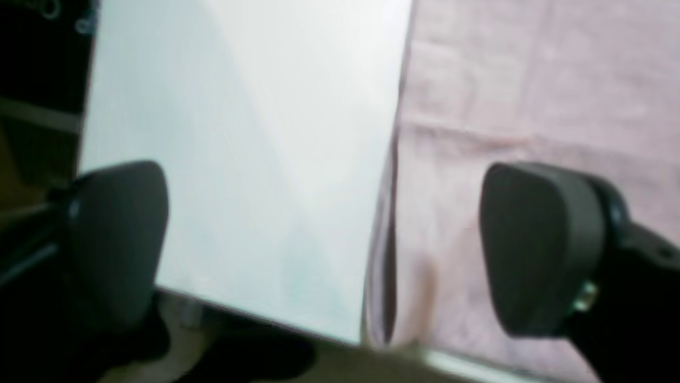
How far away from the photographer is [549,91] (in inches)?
7.71

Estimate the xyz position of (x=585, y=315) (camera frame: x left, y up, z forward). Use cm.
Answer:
(-4.3, -2.2, 7.2)

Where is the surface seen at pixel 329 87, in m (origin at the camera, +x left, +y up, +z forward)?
(0.006, 0.052, 0.210)

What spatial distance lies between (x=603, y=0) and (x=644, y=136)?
2.52 inches

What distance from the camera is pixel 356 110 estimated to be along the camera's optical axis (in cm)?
20.9

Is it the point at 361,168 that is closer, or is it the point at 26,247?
the point at 26,247

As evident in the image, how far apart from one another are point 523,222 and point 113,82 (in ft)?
0.748

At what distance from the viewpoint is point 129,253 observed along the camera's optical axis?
0.264 feet

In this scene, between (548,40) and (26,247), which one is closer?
(26,247)

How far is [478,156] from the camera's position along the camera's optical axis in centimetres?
20.1

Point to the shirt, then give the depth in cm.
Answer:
(593, 73), 19.3 cm

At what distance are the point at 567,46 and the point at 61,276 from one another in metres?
0.214

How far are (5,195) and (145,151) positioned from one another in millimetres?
1116

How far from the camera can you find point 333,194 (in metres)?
0.211

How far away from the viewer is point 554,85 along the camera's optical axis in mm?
196

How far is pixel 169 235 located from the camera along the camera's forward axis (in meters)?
0.224

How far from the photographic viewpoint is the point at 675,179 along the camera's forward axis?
188mm
